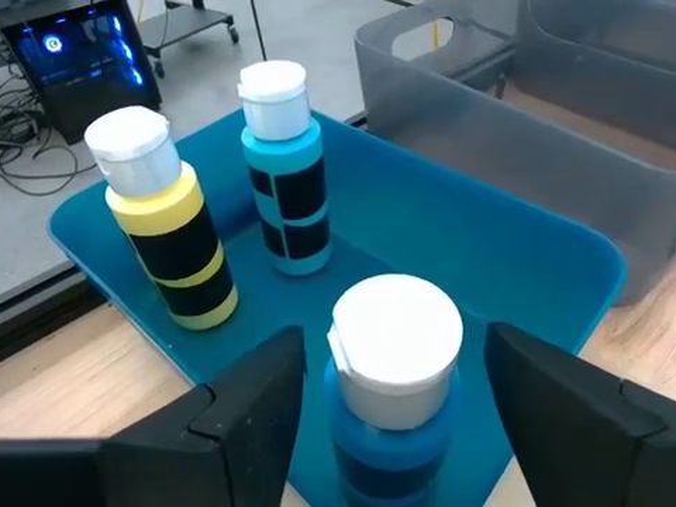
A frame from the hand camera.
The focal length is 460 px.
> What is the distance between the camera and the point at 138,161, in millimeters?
151 mm
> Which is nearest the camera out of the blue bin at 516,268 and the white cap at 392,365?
the white cap
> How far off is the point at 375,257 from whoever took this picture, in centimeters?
24.1 cm
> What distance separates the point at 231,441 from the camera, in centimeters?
6.1 cm
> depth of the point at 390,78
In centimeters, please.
23.1 cm
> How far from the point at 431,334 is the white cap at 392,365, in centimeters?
1.1 cm
